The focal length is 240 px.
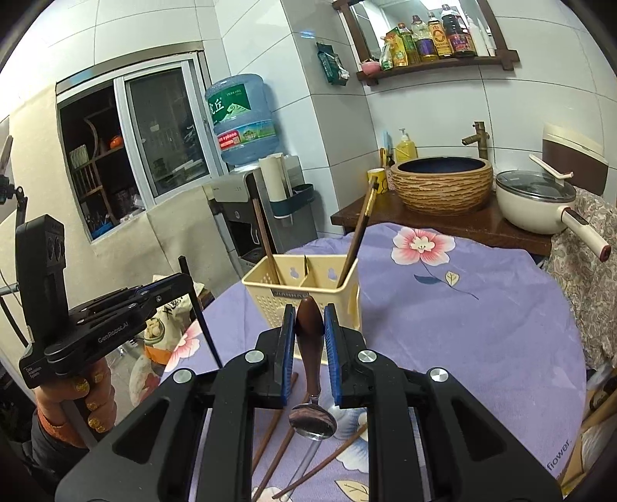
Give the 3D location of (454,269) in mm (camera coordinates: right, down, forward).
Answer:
(298, 42, 419)

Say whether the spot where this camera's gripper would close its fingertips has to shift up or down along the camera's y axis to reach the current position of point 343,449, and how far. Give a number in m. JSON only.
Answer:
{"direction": "down", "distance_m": 0.192}

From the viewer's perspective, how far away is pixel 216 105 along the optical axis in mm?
766

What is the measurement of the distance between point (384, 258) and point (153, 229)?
0.939 metres

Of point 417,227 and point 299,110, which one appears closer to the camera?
point 417,227

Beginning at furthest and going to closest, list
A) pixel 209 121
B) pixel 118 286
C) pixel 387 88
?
1. pixel 209 121
2. pixel 387 88
3. pixel 118 286

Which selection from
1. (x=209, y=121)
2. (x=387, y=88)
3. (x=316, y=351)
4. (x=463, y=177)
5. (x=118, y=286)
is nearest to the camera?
(x=316, y=351)

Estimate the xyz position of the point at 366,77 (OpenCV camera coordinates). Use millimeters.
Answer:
(266, -786, 856)

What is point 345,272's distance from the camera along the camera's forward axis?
28.9 cm

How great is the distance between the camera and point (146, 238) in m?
0.871

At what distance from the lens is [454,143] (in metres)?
0.818

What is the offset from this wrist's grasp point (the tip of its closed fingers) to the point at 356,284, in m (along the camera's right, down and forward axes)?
(0.059, 0.008, 0.159)

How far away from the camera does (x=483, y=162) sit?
0.629 meters

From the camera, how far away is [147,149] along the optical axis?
0.855 metres

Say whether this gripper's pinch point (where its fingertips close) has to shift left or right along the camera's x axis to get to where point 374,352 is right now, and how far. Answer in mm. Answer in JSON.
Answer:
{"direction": "right", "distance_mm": 24}

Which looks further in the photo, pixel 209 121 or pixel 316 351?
pixel 209 121

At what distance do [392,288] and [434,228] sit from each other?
0.302m

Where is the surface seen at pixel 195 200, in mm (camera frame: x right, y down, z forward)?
(-530, -226, 1017)

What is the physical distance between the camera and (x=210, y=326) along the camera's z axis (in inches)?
18.49

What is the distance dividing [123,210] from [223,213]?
54.6 cm

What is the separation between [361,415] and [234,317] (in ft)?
1.098

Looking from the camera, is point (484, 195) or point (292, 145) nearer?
point (484, 195)

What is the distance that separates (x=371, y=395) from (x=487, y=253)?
0.502m

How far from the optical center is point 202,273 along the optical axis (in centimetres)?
109.0

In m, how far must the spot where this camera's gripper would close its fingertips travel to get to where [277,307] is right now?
0.179

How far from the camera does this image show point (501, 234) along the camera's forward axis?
18.78 inches

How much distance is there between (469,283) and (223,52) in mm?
1472
